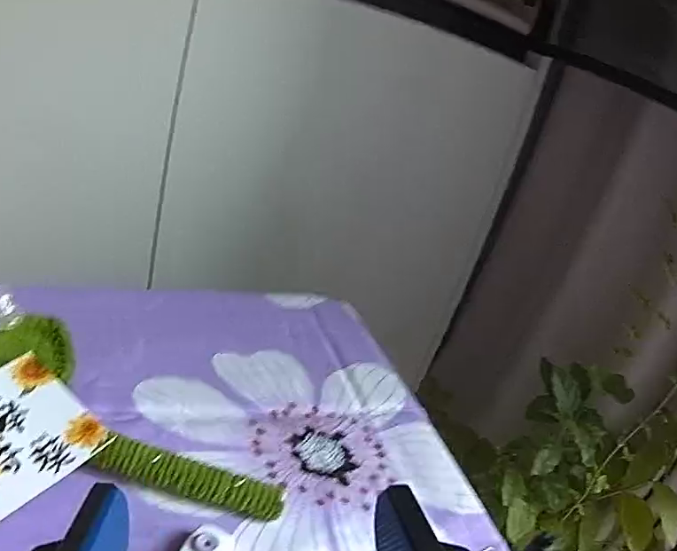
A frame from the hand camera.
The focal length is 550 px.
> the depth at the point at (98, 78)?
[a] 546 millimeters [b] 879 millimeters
a
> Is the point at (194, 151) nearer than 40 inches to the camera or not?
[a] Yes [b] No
a
